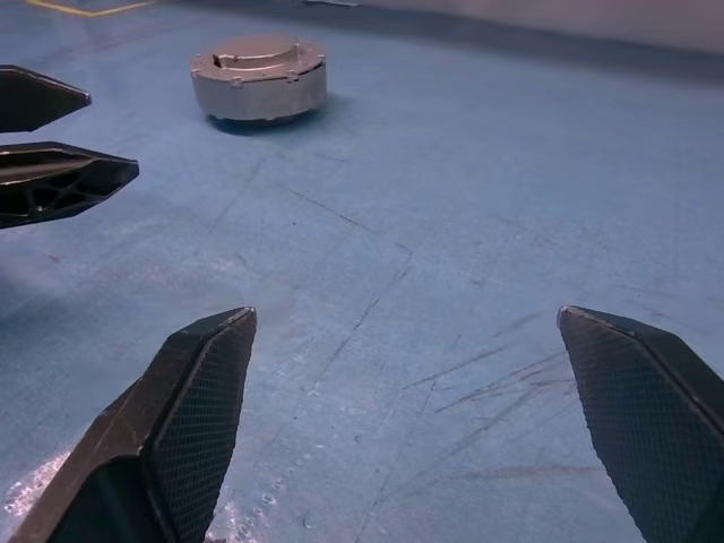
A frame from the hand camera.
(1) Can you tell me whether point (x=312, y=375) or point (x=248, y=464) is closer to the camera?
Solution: point (x=248, y=464)
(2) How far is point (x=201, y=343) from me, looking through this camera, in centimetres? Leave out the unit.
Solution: 7.9
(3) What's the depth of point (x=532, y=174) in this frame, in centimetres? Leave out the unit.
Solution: 27.5
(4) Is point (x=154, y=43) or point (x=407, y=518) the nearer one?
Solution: point (x=407, y=518)
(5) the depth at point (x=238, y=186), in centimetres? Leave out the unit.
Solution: 26.2
